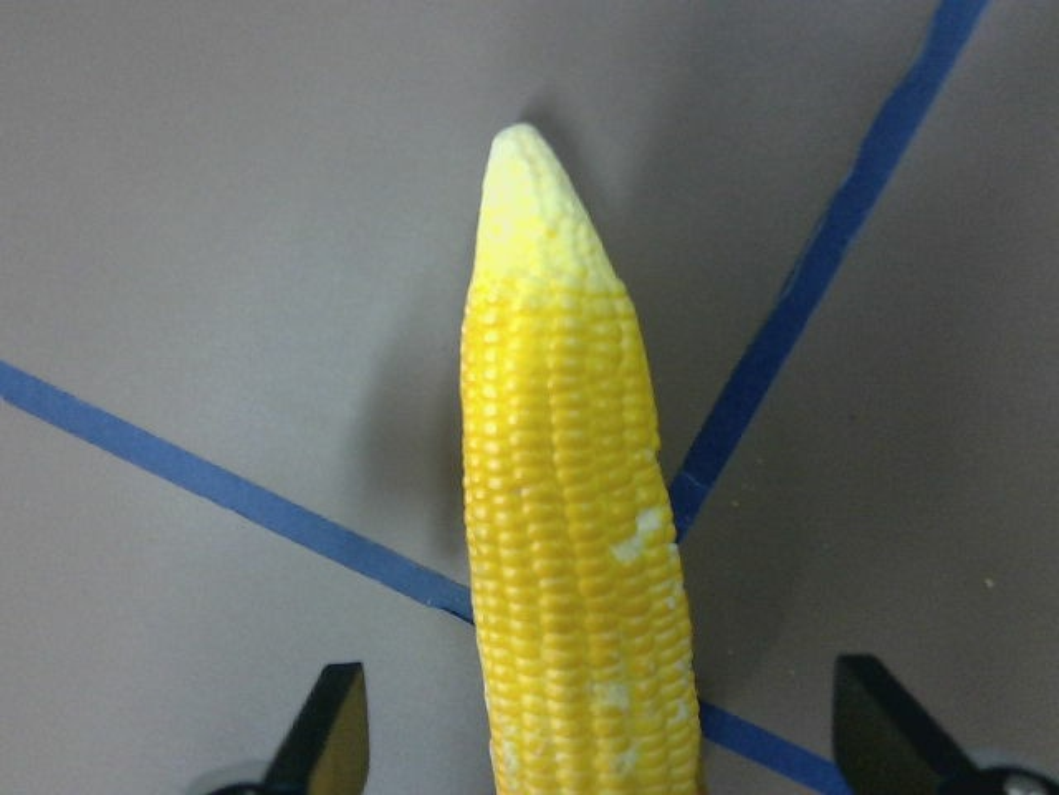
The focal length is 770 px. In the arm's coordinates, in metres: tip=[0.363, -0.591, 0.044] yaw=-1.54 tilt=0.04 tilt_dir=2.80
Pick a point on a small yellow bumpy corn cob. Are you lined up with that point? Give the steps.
Small yellow bumpy corn cob: at (579, 597)
Spot straight below the gripper: (593, 675)
Offset right in the picture ≈ -0.002 m
Offset up in the picture ≈ 0.017 m
Picture right, in the arm's axes = (cos(yaw), sin(yaw)) = (cos(-1.54), sin(-1.54)) = (0.031, -1.000)
Picture up, in the arm's axes = (-sin(yaw), cos(yaw)) = (1.000, 0.031)
Move = offset right * picture right + offset up * picture up = -0.002 * (0.031, -1.000) + 0.017 * (1.000, 0.031) = (0.017, 0.003) m
Target = tip + move = (0.363, -0.591) + (0.017, 0.003) = (0.380, -0.588) m
Distance to move = sqrt(0.017^2 + 0.003^2) = 0.017 m
Lined up (within 0.02 m)? 0.017 < 0.02, so yes
